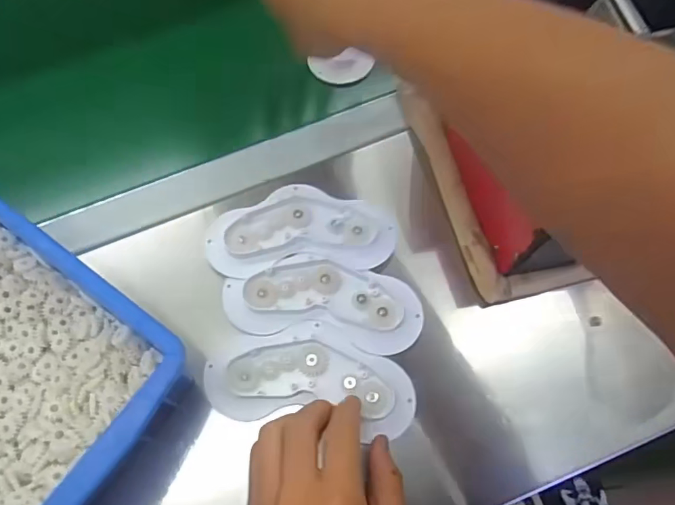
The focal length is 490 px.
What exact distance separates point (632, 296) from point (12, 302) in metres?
0.382

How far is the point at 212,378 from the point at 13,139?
1.077ft

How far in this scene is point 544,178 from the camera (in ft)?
0.852

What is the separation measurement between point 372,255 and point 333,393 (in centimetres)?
11.3

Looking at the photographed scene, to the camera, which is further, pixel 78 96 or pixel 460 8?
pixel 78 96

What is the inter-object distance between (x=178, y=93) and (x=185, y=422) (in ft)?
1.306

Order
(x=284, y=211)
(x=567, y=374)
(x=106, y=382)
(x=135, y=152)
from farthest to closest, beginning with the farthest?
(x=135, y=152) → (x=567, y=374) → (x=284, y=211) → (x=106, y=382)

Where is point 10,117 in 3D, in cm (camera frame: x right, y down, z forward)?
(-32.5, -13.3, 45.8)

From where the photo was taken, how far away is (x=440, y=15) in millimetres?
284

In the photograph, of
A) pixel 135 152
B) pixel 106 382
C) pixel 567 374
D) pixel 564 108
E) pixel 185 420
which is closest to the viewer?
pixel 564 108

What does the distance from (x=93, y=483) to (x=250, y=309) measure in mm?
161

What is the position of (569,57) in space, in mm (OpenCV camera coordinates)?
(104, -89, 249)

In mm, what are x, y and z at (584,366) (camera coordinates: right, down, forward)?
(229, 110, 483)

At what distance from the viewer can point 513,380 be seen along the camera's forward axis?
1.736 feet

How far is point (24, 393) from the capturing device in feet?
1.020

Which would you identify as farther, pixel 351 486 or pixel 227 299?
pixel 227 299

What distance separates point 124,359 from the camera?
0.307 metres

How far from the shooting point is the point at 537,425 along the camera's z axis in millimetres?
507

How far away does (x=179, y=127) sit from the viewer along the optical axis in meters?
0.577

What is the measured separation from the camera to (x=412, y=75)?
30.3 centimetres

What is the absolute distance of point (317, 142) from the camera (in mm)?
438

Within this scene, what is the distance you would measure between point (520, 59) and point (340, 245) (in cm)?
17.7
